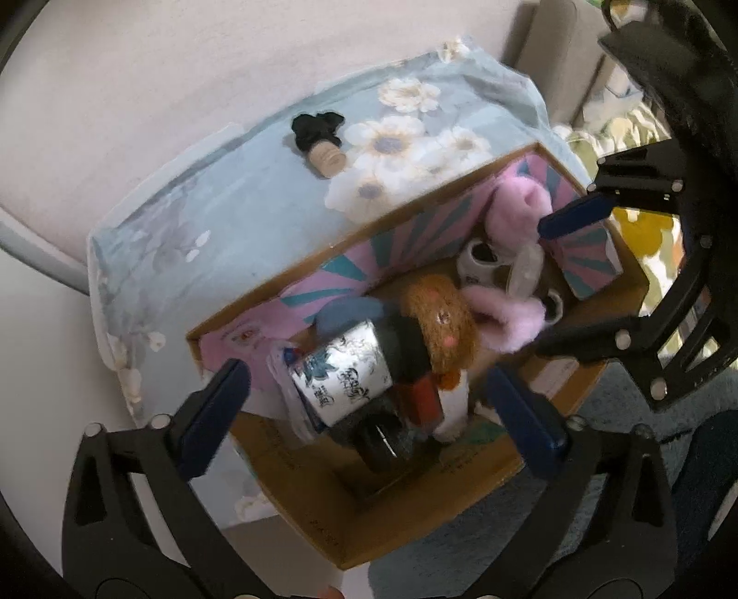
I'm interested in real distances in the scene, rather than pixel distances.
Question: Now find how far the point at (437,235) is from the point at (289,59).
Answer: 29.7 centimeters

Question: I'd like the distance from the camera to the point at (289,59).
Answer: 25.5 centimeters

Question: What distance separates the point at (317,504) from the camera?
Answer: 15.2 centimeters

Question: Estimate the camera's range to the point at (361,281).
Answer: 23.3 centimeters

Question: what depth is the point at (411,391) at
Answer: 18.9 centimeters

Question: How far from the camera would you say the point at (450,404) is?
Answer: 20.5 centimeters

